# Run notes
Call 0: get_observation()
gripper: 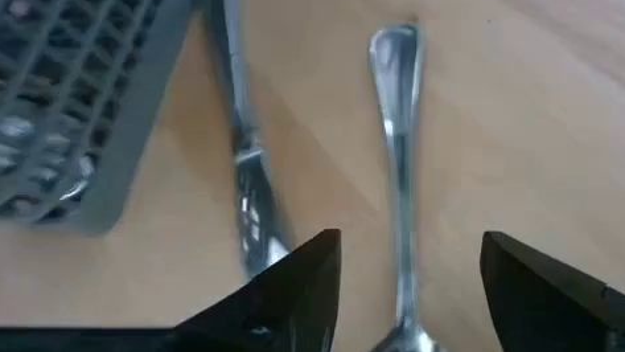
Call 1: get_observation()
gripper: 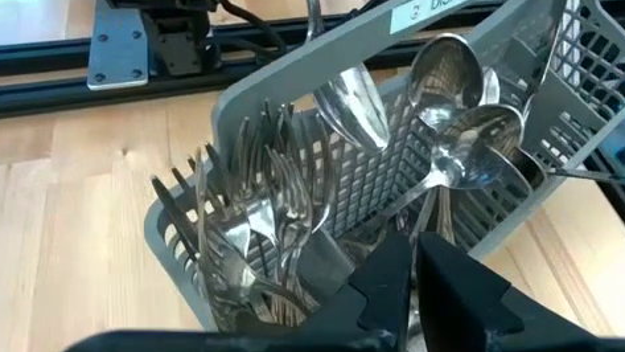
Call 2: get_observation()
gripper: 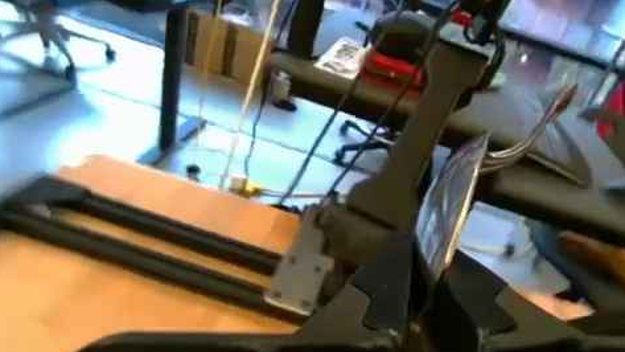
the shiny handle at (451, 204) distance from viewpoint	8.8 centimeters
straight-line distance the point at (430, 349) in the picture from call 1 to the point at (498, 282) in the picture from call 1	2.1 centimeters
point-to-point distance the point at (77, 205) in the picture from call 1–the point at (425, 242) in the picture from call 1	34.0 centimeters
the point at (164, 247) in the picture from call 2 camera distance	49.3 centimeters
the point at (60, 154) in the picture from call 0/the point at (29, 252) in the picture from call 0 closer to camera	the point at (60, 154) in the picture from call 0
